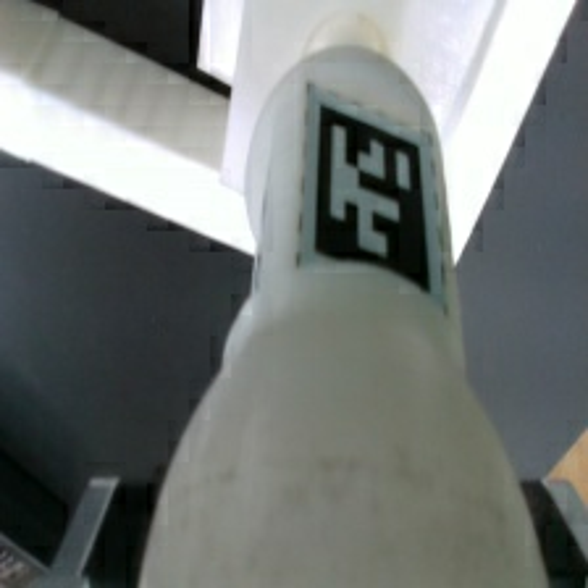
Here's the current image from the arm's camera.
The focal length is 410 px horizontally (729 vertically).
Camera distance of the surface at column 158, row 140? (Unit: centimeters) -> The distance between the lens and the surface at column 158, row 140 is 16 centimetres.
Tell me how far into the scene the surface at column 108, row 56 sits, measured from the camera. (Unit: centimeters) -> The photo places the surface at column 108, row 56 at a depth of 16 centimetres.
Straight-line distance, the surface at column 17, row 305 to the surface at column 158, row 140? (Unit: centimeters) -> The distance from the surface at column 17, row 305 to the surface at column 158, row 140 is 14 centimetres.
